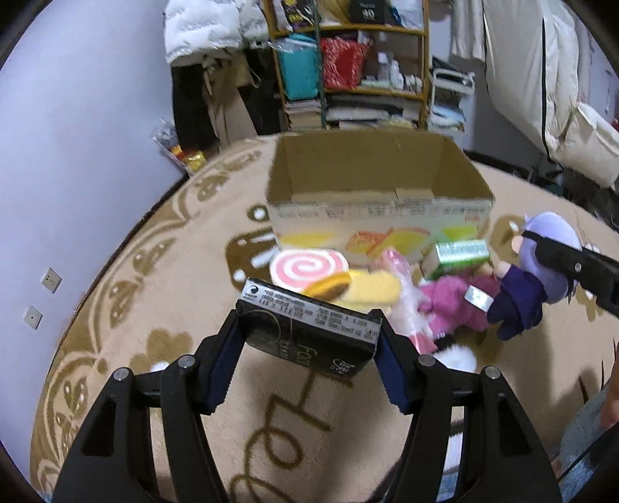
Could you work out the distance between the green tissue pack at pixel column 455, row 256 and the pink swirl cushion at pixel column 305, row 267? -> approx 17 cm
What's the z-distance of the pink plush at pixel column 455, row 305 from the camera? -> The depth is 21 cm.
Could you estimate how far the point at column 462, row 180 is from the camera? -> Looks like 26 cm.
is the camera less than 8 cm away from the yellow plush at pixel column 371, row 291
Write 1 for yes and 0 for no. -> 0
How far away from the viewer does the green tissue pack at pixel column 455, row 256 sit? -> About 22 cm from the camera.
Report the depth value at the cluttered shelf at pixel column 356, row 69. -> Roughly 81 cm.
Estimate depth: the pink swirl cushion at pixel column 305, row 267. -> Estimated at 24 cm.
